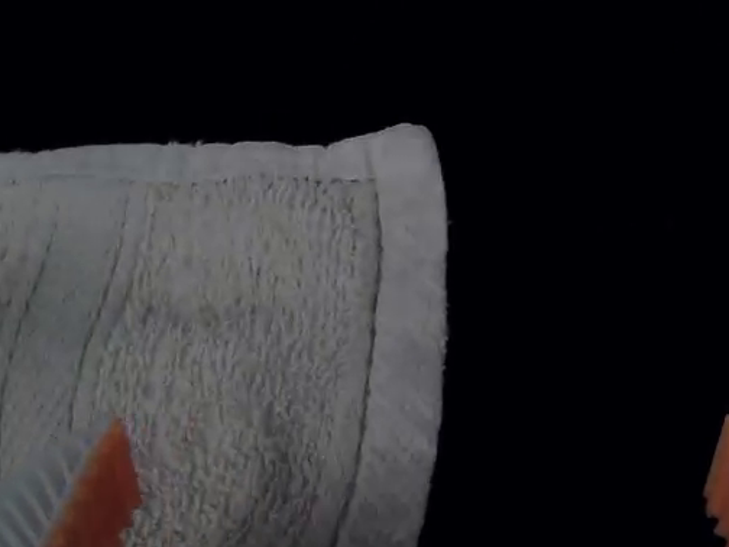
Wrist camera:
3D dist the point at (388, 381) to the towel at (227, 284):
3.8 cm
the point at (19, 265) z distance from camera:
16.5 cm
the towel at (227, 284) depth from viewpoint:
15.7 cm
